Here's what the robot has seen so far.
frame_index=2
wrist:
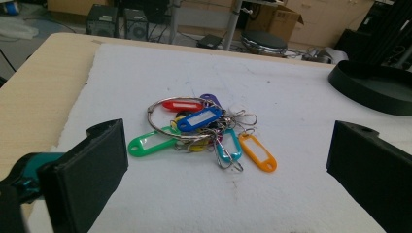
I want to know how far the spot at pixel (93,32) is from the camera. 1.298m
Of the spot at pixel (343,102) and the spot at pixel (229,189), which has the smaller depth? The spot at pixel (229,189)
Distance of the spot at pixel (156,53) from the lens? 0.360m
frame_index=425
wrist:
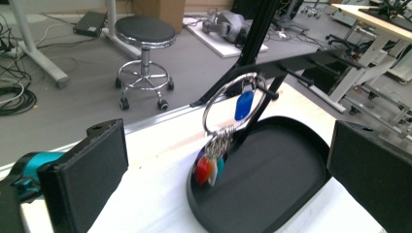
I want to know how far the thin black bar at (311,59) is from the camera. 0.283m
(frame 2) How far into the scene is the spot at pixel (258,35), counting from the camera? 1.406m
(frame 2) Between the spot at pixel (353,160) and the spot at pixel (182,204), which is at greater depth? The spot at pixel (182,204)
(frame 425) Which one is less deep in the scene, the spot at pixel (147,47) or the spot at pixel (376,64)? The spot at pixel (147,47)
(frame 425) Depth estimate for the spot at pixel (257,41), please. 1.274m
